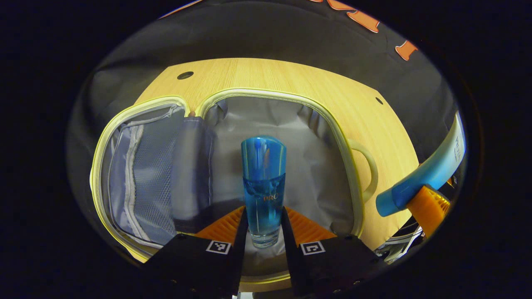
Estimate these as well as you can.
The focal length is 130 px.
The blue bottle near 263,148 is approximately 3.4 cm in width.
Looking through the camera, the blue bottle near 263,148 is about 9.8 cm away.
